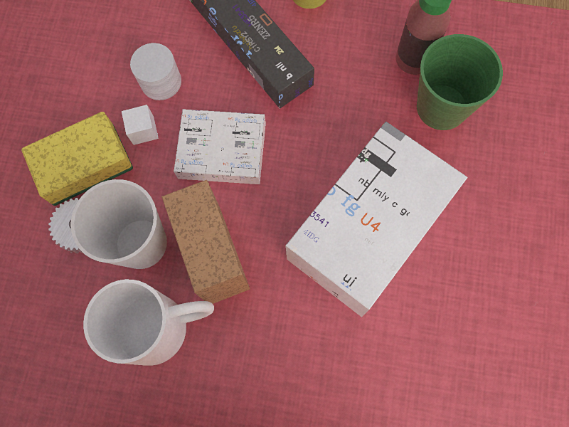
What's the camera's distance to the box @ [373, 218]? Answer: 0.539 m
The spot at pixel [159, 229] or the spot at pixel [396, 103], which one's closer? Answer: the spot at pixel [159, 229]
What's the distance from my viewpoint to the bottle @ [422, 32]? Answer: 0.577 m
